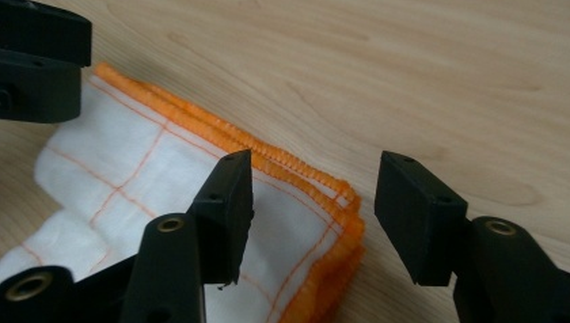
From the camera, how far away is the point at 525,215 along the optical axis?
12.5 cm

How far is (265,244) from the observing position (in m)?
0.106

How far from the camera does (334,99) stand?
0.172m

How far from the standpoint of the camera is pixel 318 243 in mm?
104

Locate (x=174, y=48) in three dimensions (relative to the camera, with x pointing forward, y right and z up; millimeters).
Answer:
(221, -83, 85)

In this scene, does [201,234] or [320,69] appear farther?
[320,69]

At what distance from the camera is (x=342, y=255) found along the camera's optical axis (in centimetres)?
11.2

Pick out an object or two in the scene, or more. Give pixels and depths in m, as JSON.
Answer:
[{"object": "cloth", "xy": [133, 182], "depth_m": 0.142}]

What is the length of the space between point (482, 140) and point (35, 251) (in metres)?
0.228

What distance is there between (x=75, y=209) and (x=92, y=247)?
0.031 metres

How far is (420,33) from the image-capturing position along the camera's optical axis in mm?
187

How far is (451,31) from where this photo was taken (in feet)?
0.601

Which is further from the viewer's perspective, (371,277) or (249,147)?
(249,147)

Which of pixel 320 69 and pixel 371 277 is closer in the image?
pixel 371 277

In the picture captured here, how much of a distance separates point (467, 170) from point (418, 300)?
0.065 m

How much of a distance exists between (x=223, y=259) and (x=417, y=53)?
6.65 inches

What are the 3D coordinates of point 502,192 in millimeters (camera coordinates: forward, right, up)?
(131, 98, -14)

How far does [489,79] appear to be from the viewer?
0.161 meters
